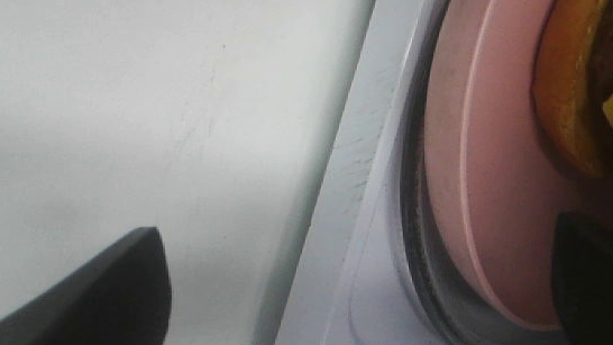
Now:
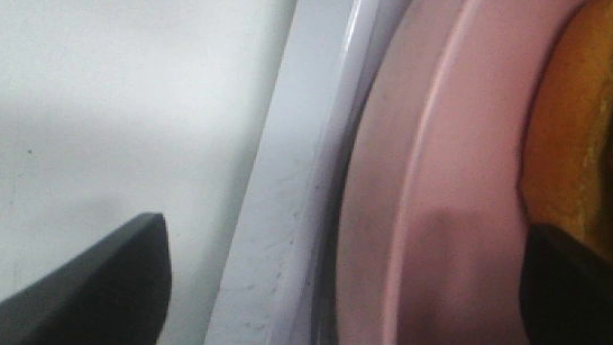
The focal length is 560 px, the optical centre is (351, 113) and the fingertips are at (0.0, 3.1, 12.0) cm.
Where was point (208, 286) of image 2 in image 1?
[325, 137]
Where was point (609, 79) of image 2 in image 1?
[593, 12]
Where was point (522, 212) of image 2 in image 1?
[533, 108]
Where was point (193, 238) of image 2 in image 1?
[313, 103]
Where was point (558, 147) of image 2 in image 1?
[559, 57]
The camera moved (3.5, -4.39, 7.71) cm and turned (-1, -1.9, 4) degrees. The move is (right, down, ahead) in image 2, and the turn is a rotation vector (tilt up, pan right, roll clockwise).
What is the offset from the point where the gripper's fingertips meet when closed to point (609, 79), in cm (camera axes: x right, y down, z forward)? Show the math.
Same point in image 1: (593, 12)
Lens distortion: small
With the camera's turn undone = (593, 12) rotated by (1, 1.9, -4) degrees = (608, -17)
Shift in y = -17 - 79 = -96 px
Pixels from centre = -17 - 113 = -130 px
Depth = (focal length * move down - pixels from centre * move ahead) / shift = (560 * (-4.39) - (-130) * 7.71) / (-96) = (-2458.4 - (-1002.3)) / (-96) = -1456.1 / (-96) = 15.2 cm
Right of the camera = (x - centre x) * depth / focal length = (609 - 351) * 15.2 / 560 = 7.0 cm
Down from the camera = (y - centre y) * depth / focal length = (79 - 113) * 15.2 / 560 = -0.9 cm
From the fingertips = (right, down, depth) - fingertips = (7.0, -0.9, 15.2) - (0.0, 3.1, 12.0) = (7.0, -4.0, 3.2) cm
Would the fingertips close on that exact spot? no
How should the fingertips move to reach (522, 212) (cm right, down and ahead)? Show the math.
Same point in image 1: (533, 108)
Lens distortion: small
With the camera's turn undone = (533, 108) rotated by (1, 1.9, -4) degrees = (553, 85)
Shift in y = 85 - 212 = -127 px
Pixels from centre = 85 - 113 = -28 px
Depth = (focal length * move down - pixels from centre * move ahead) / shift = (560 * (-4.39) - (-28) * 7.71) / (-127) = (-2458.4 - (-215.88)) / (-127) = -2242.52 / (-127) = 17.7 cm
Right of the camera = (x - centre x) * depth / focal length = (522 - 351) * 17.7 / 560 = 5.4 cm
Down from the camera = (y - centre y) * depth / focal length = (212 - 113) * 17.7 / 560 = 3.1 cm
From the fingertips = (right, down, depth) - fingertips = (5.4, 3.1, 17.7) - (0.0, 3.1, 12.0) = (5.4, 0.0, 5.7) cm
Would the fingertips close on that exact spot? no
